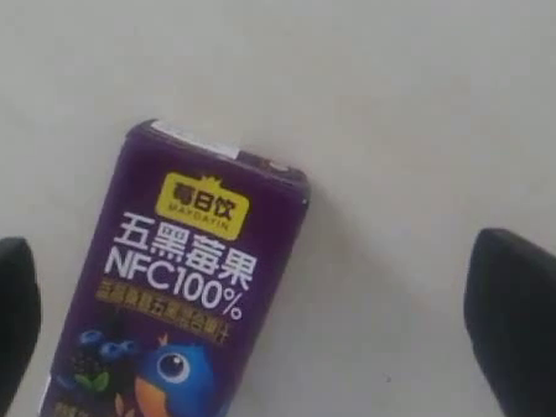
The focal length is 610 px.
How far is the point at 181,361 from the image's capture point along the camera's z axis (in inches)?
6.38

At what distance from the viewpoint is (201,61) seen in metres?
0.173

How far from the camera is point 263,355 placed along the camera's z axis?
198 millimetres

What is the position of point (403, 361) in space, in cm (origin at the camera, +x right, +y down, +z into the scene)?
(3.9, 4.8, 19.7)

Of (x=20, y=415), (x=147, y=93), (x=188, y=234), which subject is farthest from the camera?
(x=20, y=415)

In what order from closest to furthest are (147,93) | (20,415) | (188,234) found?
1. (188,234)
2. (147,93)
3. (20,415)

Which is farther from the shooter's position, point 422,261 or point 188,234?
point 422,261

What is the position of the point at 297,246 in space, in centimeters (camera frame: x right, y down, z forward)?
(0.6, 1.2, 18.7)

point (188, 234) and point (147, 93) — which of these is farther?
point (147, 93)

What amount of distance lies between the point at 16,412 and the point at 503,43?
0.631 ft

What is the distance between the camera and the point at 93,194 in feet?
0.608

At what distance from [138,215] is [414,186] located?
0.081 meters

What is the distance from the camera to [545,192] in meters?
0.179

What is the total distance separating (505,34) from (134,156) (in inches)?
4.14

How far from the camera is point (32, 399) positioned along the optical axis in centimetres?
20.7

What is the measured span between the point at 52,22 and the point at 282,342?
0.119 m

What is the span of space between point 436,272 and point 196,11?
0.343 ft

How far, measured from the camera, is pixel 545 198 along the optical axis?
18.0cm

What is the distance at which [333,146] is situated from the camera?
0.584 ft

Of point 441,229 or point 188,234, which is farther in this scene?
point 441,229

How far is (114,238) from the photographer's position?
15.3cm

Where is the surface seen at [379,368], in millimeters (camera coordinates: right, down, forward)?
(32, 50, 198)

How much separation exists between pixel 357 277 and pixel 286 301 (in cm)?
2.3
